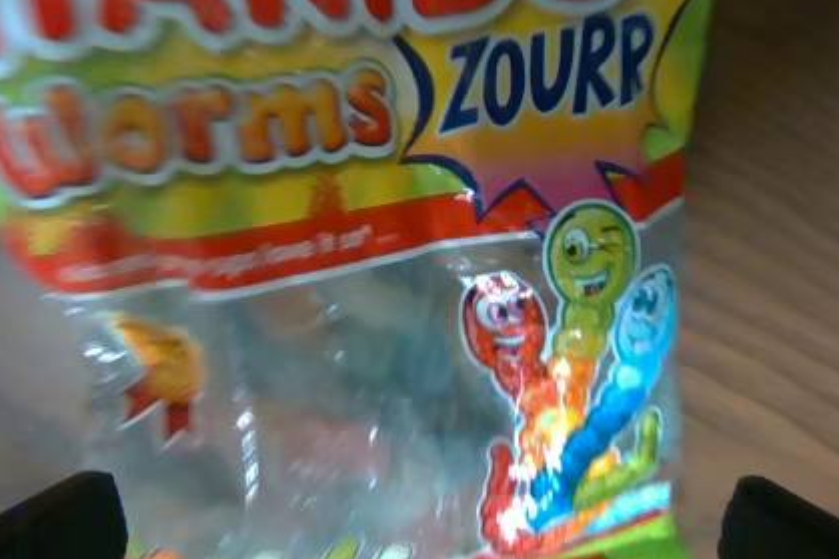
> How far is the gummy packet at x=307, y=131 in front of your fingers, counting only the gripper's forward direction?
28 millimeters
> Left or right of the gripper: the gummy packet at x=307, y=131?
Left
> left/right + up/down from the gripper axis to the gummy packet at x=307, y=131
16 millimeters left, then 49 millimeters up
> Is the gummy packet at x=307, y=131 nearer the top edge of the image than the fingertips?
Yes
